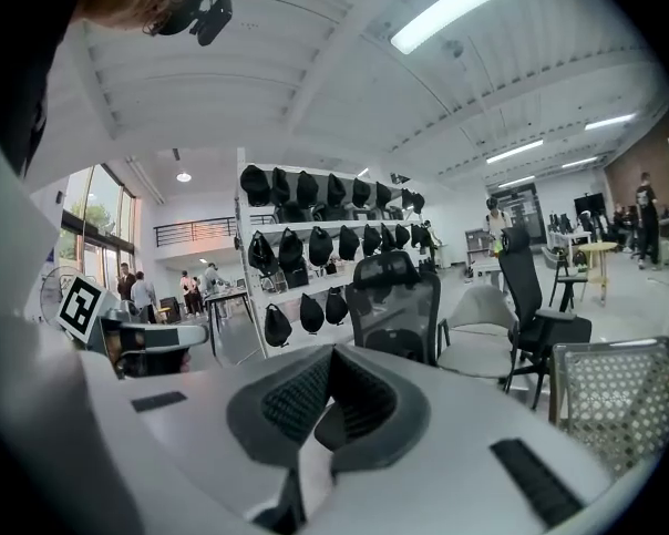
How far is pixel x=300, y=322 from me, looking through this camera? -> Approx. 105.3 centimetres
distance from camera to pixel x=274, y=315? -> Approx. 87.5 centimetres
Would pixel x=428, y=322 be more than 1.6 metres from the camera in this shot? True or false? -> False
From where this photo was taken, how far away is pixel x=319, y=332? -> Approx. 110.2 centimetres
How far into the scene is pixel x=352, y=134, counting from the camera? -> Approx. 206.0 centimetres
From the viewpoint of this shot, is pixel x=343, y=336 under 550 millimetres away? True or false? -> False
